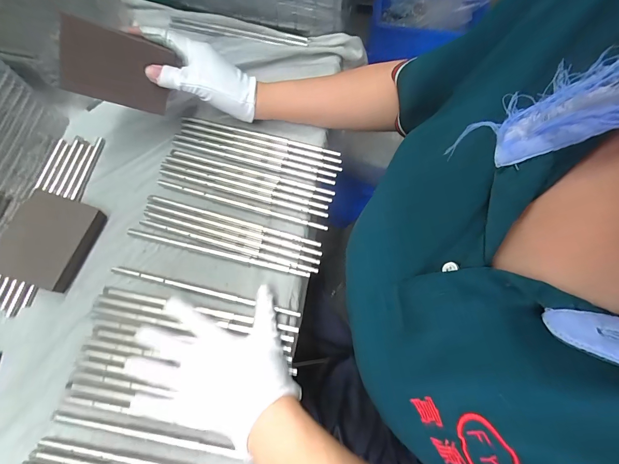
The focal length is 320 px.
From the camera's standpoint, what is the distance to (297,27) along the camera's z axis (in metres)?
0.46

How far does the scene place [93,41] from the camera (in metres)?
0.30

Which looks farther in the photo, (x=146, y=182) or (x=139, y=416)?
(x=146, y=182)

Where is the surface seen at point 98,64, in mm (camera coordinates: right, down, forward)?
(-207, -164, 317)

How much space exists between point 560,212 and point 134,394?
368mm

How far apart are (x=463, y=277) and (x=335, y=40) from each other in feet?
1.32

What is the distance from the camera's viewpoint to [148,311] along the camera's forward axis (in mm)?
339

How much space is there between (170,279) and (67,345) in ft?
0.38

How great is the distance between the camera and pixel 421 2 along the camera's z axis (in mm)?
1244

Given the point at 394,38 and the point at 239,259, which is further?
the point at 394,38

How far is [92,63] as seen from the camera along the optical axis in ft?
1.03

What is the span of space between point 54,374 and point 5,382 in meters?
0.05

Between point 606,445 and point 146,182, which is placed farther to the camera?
point 146,182

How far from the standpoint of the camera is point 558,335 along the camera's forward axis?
0.423 ft

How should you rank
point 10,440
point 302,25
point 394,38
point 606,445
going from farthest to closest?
point 394,38
point 302,25
point 10,440
point 606,445

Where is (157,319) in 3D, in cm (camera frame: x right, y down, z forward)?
(-15.8, 9.1, 33.5)

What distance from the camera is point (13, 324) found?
33.9cm

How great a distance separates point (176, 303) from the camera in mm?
340

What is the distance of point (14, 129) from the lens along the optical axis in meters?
0.36

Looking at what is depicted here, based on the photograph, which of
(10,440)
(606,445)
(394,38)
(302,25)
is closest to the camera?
(606,445)

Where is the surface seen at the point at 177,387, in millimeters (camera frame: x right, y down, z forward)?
(-124, 146, 302)

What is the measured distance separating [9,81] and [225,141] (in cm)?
23.4

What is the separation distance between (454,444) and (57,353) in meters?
0.37
